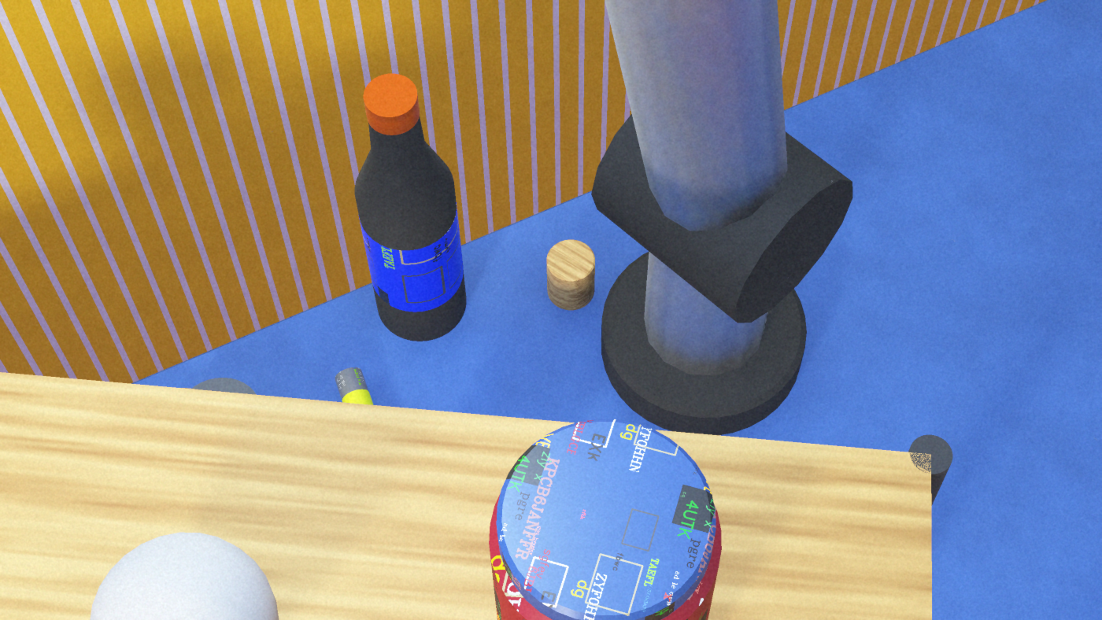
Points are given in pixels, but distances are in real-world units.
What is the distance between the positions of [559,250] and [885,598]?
46.0cm

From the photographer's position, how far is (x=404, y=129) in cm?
96.4

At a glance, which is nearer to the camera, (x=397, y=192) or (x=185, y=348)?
(x=397, y=192)

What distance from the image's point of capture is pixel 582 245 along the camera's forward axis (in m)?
1.133

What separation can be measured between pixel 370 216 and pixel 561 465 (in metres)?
0.433

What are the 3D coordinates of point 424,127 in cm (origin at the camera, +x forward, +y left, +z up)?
(167.5, 12.2, 17.6)

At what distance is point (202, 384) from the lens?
1109 millimetres

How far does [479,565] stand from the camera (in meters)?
0.730

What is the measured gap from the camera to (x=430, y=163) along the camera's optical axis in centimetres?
101.0

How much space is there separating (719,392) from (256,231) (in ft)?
2.395

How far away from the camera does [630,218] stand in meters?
0.969

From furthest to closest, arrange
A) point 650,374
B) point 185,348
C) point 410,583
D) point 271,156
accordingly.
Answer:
point 185,348
point 271,156
point 650,374
point 410,583

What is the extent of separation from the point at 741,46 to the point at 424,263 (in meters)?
0.351

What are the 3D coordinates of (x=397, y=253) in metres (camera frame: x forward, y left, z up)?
(1.048, 0.093, 0.034)

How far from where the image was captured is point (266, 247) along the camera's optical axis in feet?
5.632

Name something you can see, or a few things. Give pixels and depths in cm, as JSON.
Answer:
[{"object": "cylinder", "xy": [571, 274], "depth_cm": 112.2}]

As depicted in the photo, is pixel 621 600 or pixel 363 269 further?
pixel 363 269

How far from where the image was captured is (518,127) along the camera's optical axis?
174.8 cm
